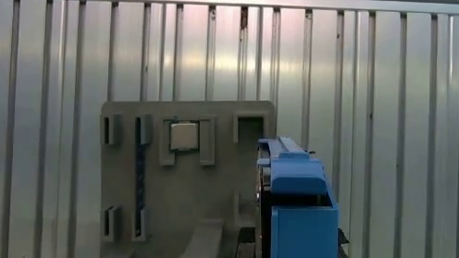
To carry something from the disk over to the processor chip at <183, 137>, which direction in the camera image does the arm travel, left or right?
Answer:
left
If this photo were rotated a quarter turn clockwise, would the processor chip at <183, 137> end up below or above the disk?
Answer:
above
Moving straight from the camera at a steady speed, which of the disk or the grey parts fixture would be reached later?
Answer:
the grey parts fixture
Towing the disk and the grey parts fixture away from the lens together, is the disk the trailing one?
Answer:
yes
